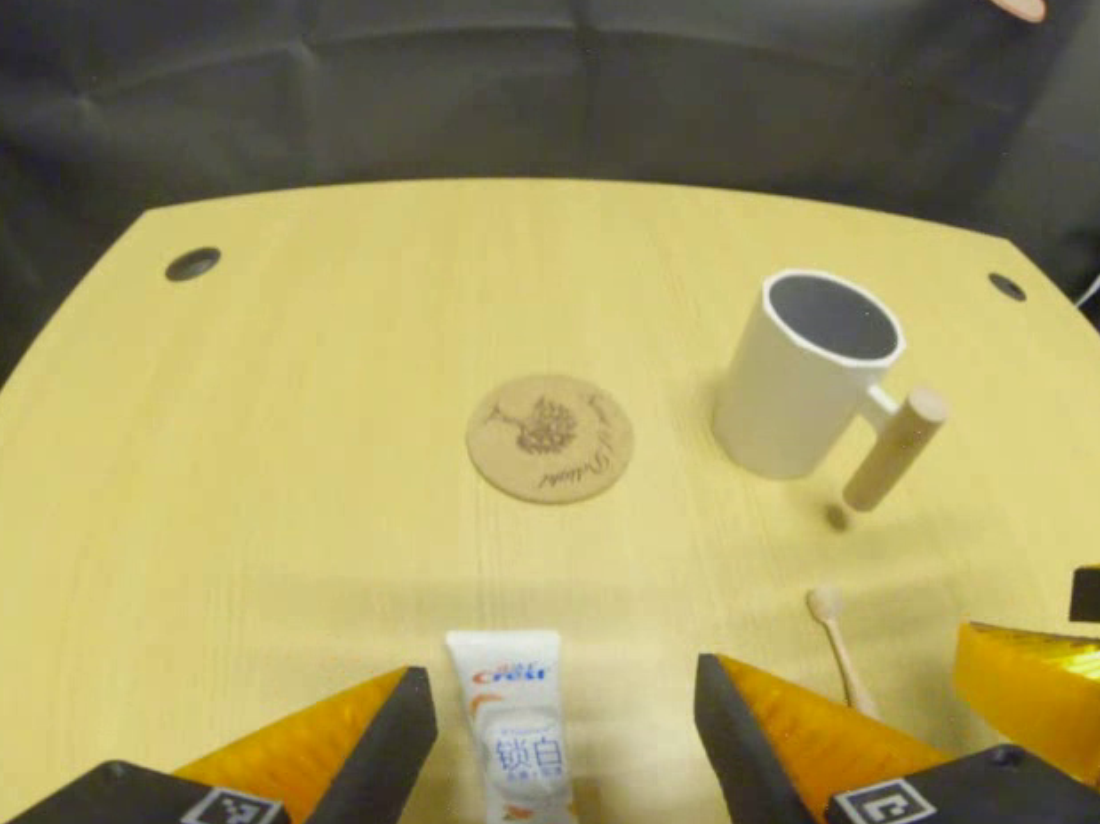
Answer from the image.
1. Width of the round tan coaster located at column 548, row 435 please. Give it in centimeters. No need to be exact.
9 centimeters.
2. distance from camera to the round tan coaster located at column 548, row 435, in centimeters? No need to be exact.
30 centimeters.
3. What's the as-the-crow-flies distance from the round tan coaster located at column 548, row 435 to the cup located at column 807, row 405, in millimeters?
136 millimeters.
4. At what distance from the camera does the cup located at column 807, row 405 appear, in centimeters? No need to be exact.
26 centimeters.
